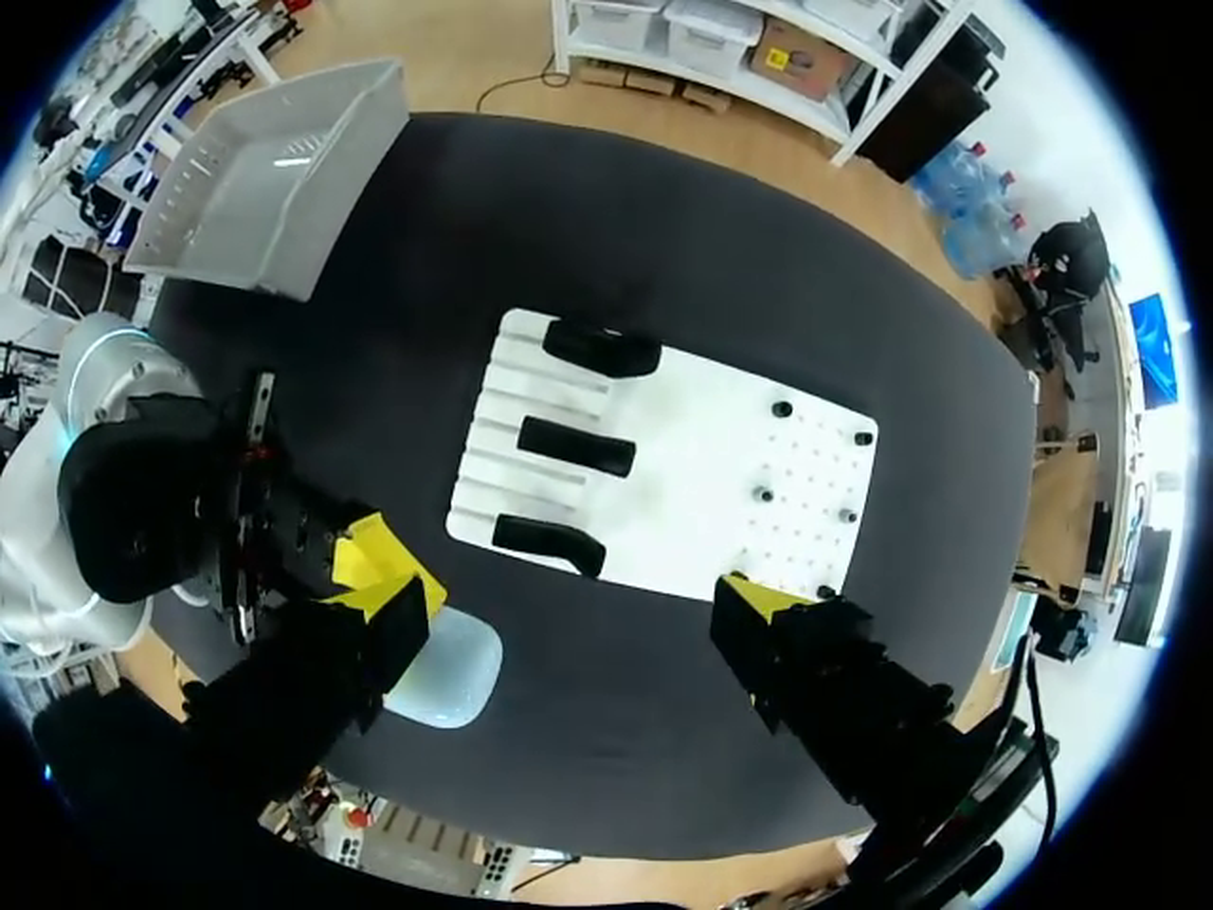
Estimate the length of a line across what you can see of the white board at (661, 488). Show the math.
Physical span ≈ 15.7 cm
Opposite edges: (636, 585), (696, 356)
Span in the image = √((696 - 636)² + (585 - 356)²) = 237 px
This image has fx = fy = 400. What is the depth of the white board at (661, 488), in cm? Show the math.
Distance = focal length × physical span / span in the image = 400 × 15.7 / 237 = 26.5 cm
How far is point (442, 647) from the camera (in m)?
0.090
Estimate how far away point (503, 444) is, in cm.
25.2
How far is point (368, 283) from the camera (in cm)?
26.4
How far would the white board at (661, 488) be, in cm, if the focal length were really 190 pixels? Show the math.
Distance = focal length × physical span / span in the image = 190 × 15.7 / 237 = 12.6 cm
